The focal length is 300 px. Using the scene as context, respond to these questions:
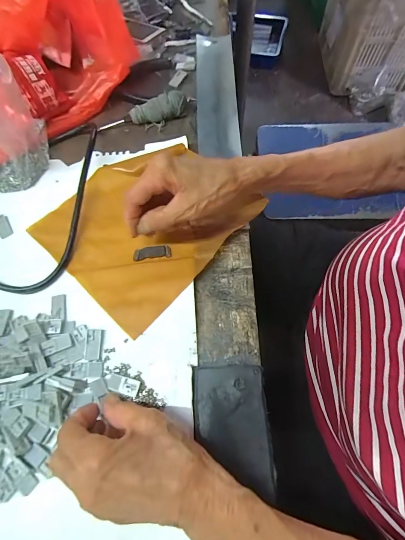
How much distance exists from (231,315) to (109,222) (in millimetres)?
173

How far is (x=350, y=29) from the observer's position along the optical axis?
46.39 inches

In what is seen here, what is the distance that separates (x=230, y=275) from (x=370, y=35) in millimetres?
1336

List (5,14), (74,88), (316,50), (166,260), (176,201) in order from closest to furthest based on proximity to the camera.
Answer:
(176,201)
(166,260)
(5,14)
(74,88)
(316,50)

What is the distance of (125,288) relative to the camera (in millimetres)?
297

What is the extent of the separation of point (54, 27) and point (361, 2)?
4.009 feet

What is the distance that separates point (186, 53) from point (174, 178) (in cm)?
32.3

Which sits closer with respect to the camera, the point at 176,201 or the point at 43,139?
the point at 176,201

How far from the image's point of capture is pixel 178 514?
179mm

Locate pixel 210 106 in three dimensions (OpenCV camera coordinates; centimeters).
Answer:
(1.1, -21.8, 40.1)

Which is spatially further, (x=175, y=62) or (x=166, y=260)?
(x=175, y=62)

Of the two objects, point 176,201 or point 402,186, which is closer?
point 176,201

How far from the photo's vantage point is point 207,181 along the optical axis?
0.252 m

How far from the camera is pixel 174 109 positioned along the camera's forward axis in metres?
0.378

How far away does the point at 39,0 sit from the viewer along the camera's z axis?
0.342 m

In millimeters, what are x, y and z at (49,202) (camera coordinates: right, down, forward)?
(-188, -83, 371)

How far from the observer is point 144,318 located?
0.284 meters

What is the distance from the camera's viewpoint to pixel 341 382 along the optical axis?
0.253m

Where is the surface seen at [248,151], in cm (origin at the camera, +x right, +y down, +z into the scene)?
(22.2, -56.8, 144.5)

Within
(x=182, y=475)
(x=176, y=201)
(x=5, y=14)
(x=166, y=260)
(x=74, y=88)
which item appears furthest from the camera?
(x=74, y=88)

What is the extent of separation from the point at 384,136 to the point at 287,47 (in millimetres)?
1510

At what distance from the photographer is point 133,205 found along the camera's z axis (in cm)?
27.0

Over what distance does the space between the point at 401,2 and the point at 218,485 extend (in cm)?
147.7
